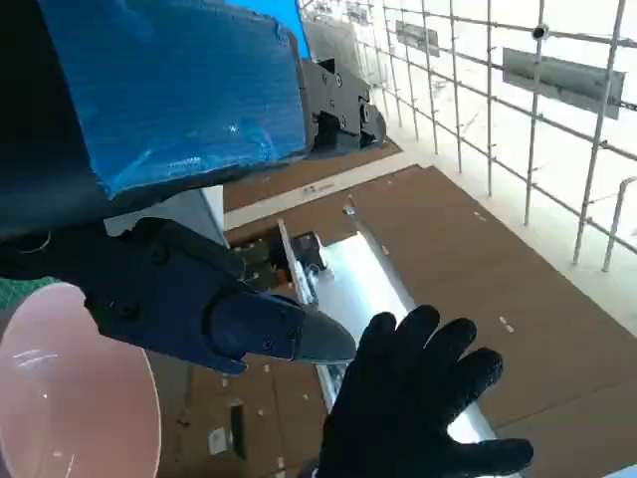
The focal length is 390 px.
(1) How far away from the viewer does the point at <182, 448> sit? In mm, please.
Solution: 2189mm.
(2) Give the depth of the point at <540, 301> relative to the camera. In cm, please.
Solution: 236.9cm.
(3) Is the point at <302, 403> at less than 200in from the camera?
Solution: Yes.
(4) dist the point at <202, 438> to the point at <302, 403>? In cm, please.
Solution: 59.9cm.
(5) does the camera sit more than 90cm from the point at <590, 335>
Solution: Yes.
